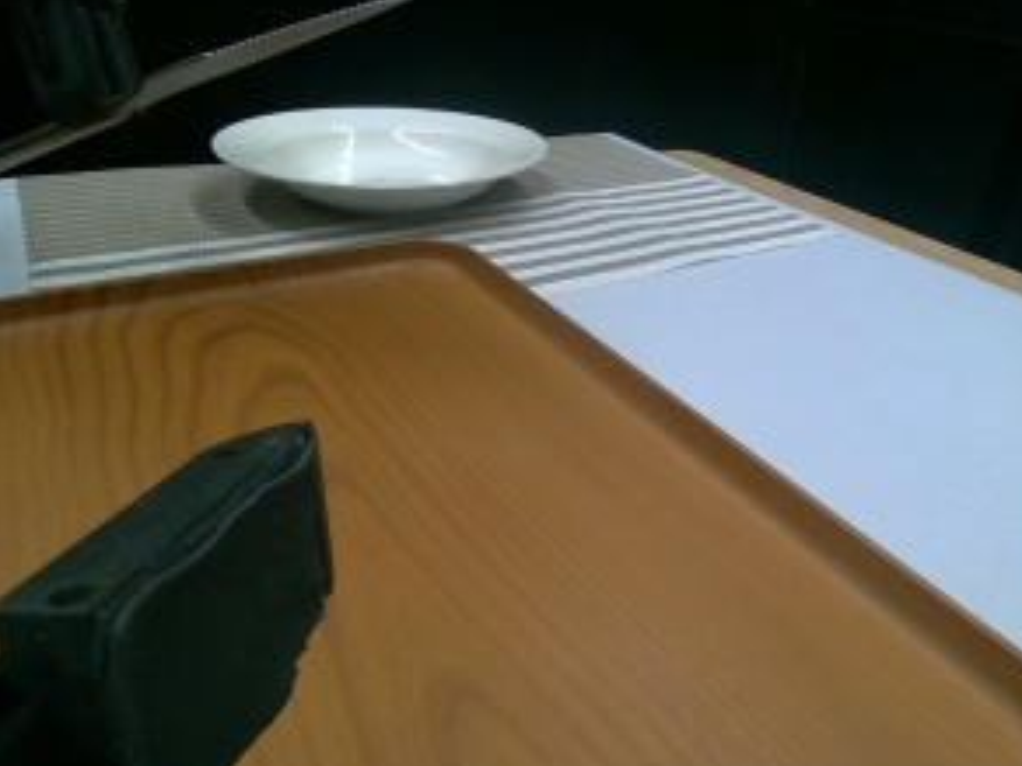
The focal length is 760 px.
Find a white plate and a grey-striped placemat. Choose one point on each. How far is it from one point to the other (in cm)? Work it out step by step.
White plate: pixel (390, 162), depth ≈ 54.9 cm
Grey-striped placemat: pixel (610, 215), depth ≈ 52.3 cm
Offset in the image plane ≈ 16.6 cm
Depth offset = 54.9 - 52.3 = 2.6 cm
Total distance = √(offset in the image plane² + depth offset²) = √(16.6² + 2.6²) = 16.8 cm
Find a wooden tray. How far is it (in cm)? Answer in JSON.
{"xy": [624, 641], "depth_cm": 20.3}
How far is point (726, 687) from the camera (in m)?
0.19
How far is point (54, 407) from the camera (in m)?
0.27
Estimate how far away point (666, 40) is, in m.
1.05
